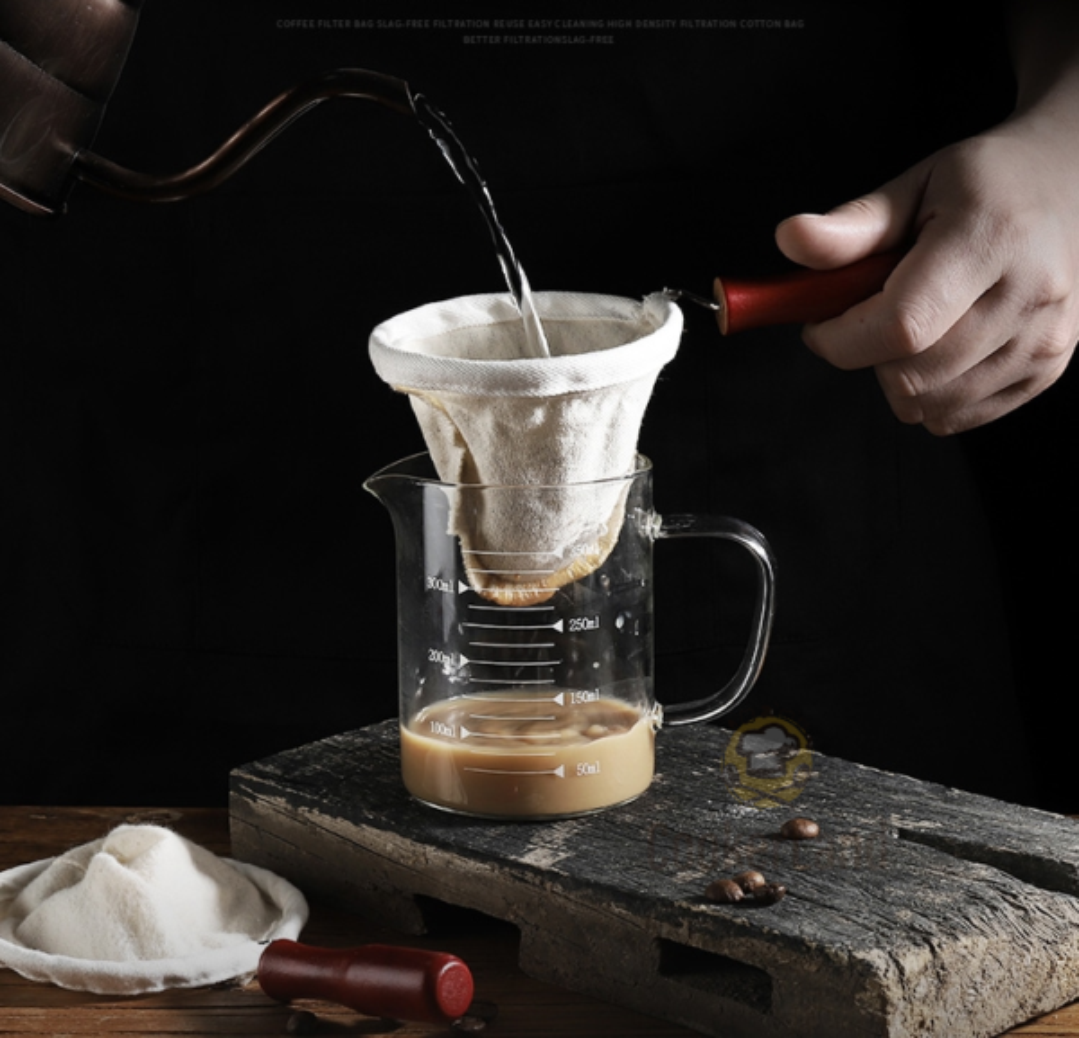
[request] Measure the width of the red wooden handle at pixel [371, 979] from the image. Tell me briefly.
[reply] The red wooden handle at pixel [371, 979] is approximately 22 mm in width.
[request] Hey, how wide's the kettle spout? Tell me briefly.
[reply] Edge to edge, the kettle spout spans 10 mm.
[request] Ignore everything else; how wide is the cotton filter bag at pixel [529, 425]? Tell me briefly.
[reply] The real width of the cotton filter bag at pixel [529, 425] is roughly 102 mm.
